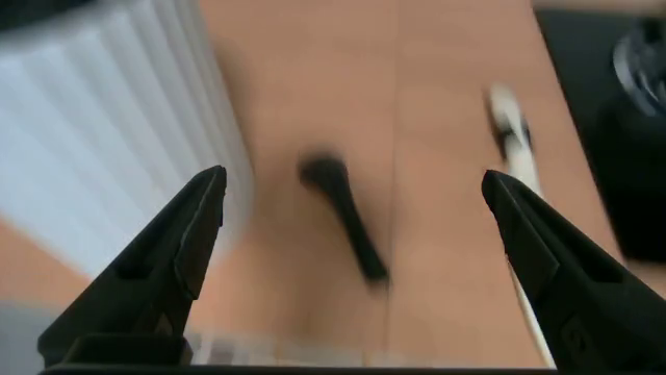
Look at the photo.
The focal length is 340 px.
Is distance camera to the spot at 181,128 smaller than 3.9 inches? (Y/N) N
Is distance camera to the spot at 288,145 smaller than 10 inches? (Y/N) N
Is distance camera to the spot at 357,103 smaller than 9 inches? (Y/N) N
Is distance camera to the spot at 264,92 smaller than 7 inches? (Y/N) N
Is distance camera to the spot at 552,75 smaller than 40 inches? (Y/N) Y
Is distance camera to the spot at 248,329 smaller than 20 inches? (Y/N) Y
